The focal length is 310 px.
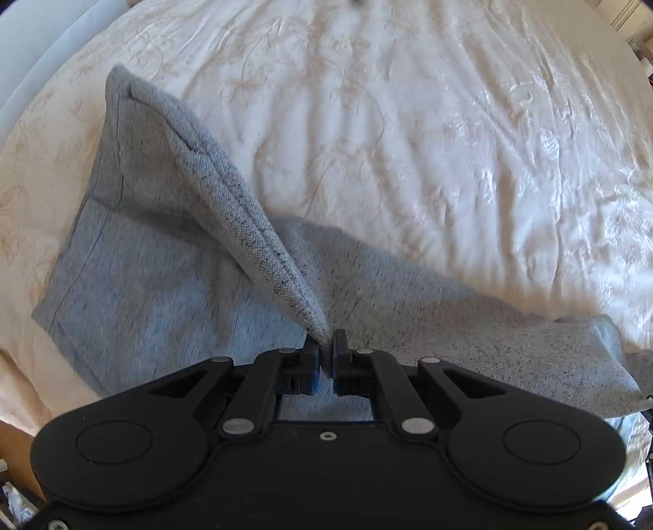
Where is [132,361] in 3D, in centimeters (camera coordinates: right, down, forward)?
(-19.1, 9.0, 23.7)

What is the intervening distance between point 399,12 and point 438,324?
0.535 metres

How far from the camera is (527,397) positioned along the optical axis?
0.201 ft

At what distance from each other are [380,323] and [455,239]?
0.404 ft

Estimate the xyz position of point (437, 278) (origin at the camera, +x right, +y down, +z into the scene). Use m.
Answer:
(0.107, 0.011, 0.293)

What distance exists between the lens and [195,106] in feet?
1.019

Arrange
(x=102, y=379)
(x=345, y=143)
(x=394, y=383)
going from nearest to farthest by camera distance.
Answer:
(x=394, y=383) < (x=102, y=379) < (x=345, y=143)

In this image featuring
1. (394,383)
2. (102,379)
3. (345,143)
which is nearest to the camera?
(394,383)

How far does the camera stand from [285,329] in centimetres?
25.0

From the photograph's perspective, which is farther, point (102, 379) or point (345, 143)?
point (345, 143)

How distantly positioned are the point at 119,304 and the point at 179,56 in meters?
0.357

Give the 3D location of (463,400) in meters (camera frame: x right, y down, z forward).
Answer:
(0.033, 0.033, 0.066)

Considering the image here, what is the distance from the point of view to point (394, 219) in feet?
0.998

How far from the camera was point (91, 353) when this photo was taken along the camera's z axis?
9.11 inches

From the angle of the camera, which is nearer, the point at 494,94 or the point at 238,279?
the point at 238,279

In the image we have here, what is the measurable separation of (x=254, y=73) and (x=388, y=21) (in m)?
0.266

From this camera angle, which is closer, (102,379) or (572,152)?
(102,379)

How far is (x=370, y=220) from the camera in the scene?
30.2cm

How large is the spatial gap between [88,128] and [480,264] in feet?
1.760

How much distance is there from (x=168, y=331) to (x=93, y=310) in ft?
0.331

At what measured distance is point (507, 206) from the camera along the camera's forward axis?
1.062ft

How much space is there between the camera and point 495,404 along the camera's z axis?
61mm

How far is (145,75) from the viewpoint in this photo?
0.311 metres
